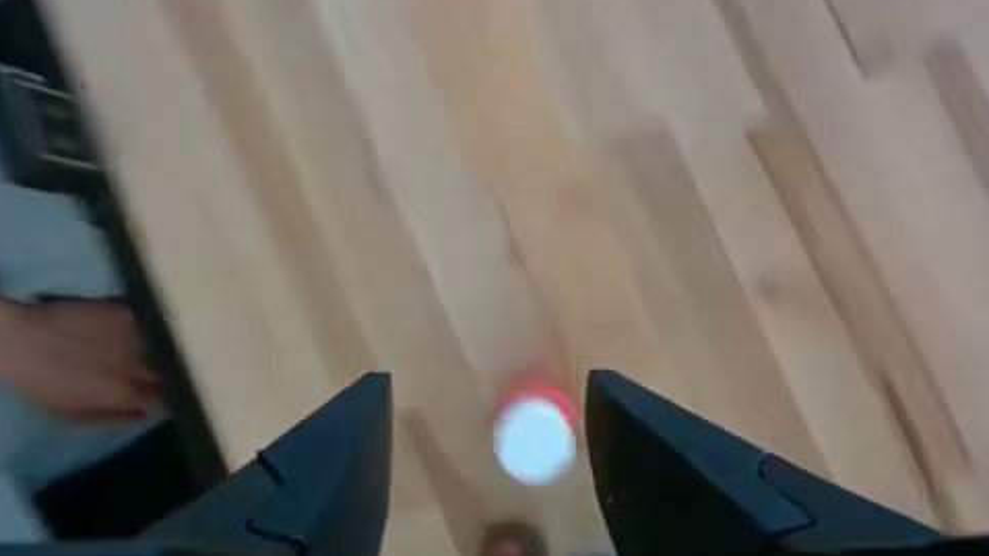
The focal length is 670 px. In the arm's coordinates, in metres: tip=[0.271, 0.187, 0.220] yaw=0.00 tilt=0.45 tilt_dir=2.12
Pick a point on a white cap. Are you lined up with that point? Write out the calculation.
White cap: pixel (533, 430)
Where the gripper would land: (575, 339)
Gap right in the image ≈ -0.009 m
Gap up in the image ≈ -0.028 m
Image right, in the arm's axes = (cos(yaw), sin(yaw)) = (cos(0.00), sin(0.00)) = (1.000, 0.000)
Image up, in the arm's axes = (-sin(yaw), cos(yaw)) = (0.000, 1.000)
Move = gap right × image right + gap up × image up = -0.009 × (1.000, 0.000) + (-0.028) × (0.000, 1.000) = (-0.009, -0.028) m
Goal = tip + move = (0.271, 0.187) + (-0.009, -0.028) = (0.262, 0.159) m
Length of the move = √((-0.009)² + (-0.028)²) = 0.029 m
Lined up (within 0.02 m)? 0.029 ≥ 0.02, so no
